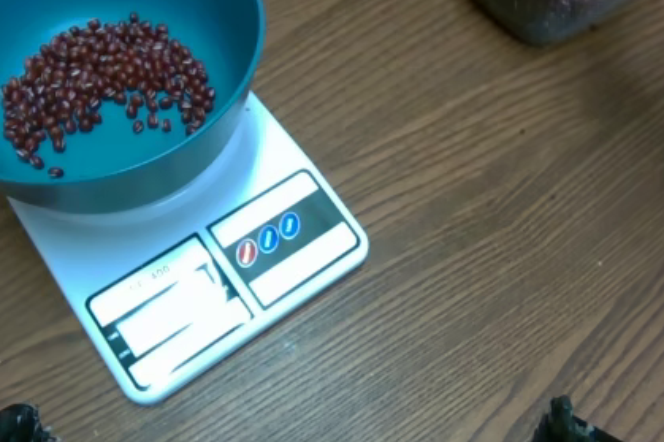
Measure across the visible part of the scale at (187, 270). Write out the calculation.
True size ≈ 15.0 cm
Edge pixels: (73, 308), (307, 160)
Size in pixels = √((307 − 73)² + (308 − 160)²) = 277 px
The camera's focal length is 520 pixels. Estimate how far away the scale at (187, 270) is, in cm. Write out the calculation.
Distance = focal length × true size / size in pixels = 520 × 15.0 / 277 = 28.2 cm
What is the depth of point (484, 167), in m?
0.331
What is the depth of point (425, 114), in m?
0.345
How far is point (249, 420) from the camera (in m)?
0.262
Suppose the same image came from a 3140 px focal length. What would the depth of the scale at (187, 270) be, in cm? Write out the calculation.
Distance = focal length × true size / size in pixels = 3140 × 15.0 / 277 = 170.0 cm
